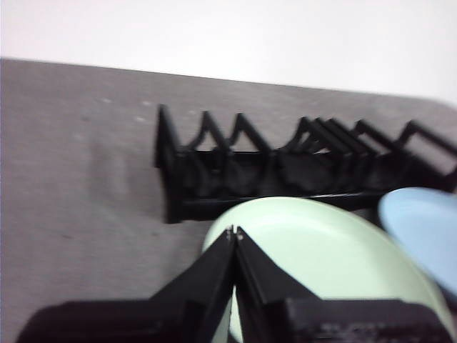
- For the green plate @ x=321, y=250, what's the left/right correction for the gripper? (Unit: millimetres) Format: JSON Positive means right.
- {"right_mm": 89}
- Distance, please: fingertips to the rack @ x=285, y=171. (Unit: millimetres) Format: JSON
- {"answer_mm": 308}
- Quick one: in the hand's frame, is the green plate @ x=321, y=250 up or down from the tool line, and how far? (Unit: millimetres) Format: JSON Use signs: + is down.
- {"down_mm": 119}
